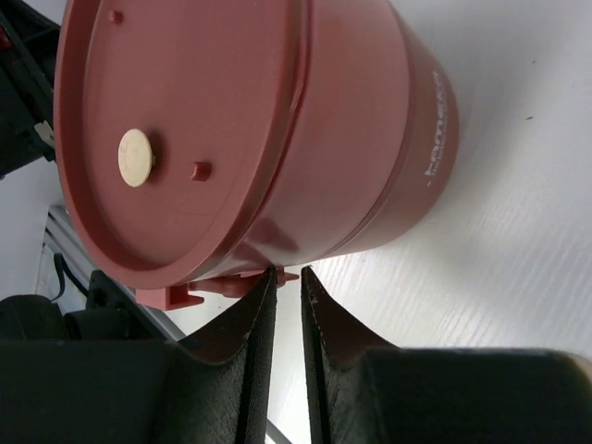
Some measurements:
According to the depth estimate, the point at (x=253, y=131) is 9 cm from the camera.
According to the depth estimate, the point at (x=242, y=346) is 8 cm from the camera.
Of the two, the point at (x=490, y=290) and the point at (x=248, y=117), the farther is the point at (x=490, y=290).
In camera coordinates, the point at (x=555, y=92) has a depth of 19 cm.
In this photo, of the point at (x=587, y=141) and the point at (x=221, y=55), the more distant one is the point at (x=587, y=141).
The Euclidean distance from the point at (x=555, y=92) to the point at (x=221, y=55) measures 18 cm.
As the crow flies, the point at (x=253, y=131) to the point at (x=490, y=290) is 18 cm.
